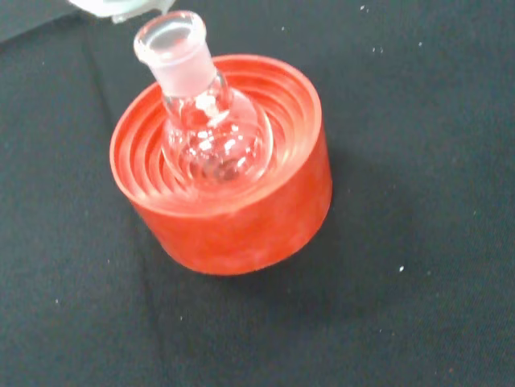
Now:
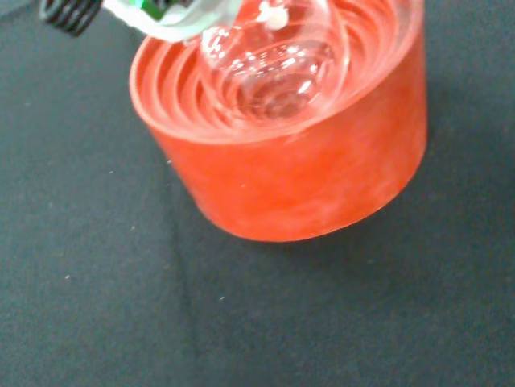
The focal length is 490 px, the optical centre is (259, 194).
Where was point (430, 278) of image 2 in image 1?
[328, 303]
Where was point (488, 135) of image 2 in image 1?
[373, 195]
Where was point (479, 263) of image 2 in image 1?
[360, 292]
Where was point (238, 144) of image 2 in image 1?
[195, 218]
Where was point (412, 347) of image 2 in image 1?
[313, 353]
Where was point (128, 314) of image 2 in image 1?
[109, 332]
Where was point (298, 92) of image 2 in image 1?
[237, 165]
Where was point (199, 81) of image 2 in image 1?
[162, 154]
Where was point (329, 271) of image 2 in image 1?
[259, 297]
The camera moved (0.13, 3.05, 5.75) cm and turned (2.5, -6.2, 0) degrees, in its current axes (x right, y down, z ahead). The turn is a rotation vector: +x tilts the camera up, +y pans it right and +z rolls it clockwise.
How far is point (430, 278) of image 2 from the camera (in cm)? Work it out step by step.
Same point in image 1: (328, 303)
Lens distortion: small
Without the rotation = (328, 303) rotated by (-2.5, 6.2, 0) degrees = (384, 328)
Parallax in y = 328 - 278 = 50 px
Pixels from centre = 328 - 194 = 134 px
Depth = (focal length × move down - pixels from centre × move ahead) / parallax = (490 × 3.05 - 134 × 5.75) / 50 = (1494.5 - 770.5) / 50 = 724 / 50 = 14.5 cm
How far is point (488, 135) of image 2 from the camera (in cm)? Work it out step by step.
Same point in image 1: (373, 195)
Lens distortion: small
Without the rotation = (373, 195) rotated by (-2.5, 6.2, 0) degrees = (431, 217)
Parallax in y = 217 - 135 = 82 px
Pixels from centre = 217 - 194 = 23 px
Depth = (focal length × move down - pixels from centre × move ahead) / parallax = (490 × 3.05 - 23 × 5.75) / 82 = (1494.5 - 132.25) / 82 = 1362.25 / 82 = 16.6 cm
